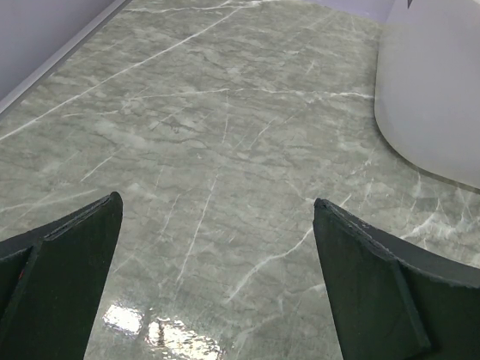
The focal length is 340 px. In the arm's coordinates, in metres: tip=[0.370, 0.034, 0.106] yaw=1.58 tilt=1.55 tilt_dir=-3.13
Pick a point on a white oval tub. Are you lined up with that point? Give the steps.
White oval tub: pixel (440, 106)
Spot straight below the gripper: (203, 277)
Offset right in the picture ≈ 0.157 m
Offset up in the picture ≈ 0.105 m
Picture right, in the arm's axes = (cos(yaw), sin(yaw)) = (cos(1.58), sin(1.58)) = (-0.009, 1.000)
Picture up, in the arm's axes = (-sin(yaw), cos(yaw)) = (-1.000, -0.009)
Move = offset right · picture right + offset up · picture up = 0.157 · (-0.009, 1.000) + 0.105 · (-1.000, -0.009) = (-0.106, 0.156) m
Goal = tip + move = (0.370, 0.034) + (-0.106, 0.156) = (0.264, 0.190) m
Distance to move = √((-0.106)² + 0.156²) = 0.189 m
Lined up (within 0.02 m)? 0.189 ≥ 0.02, so no
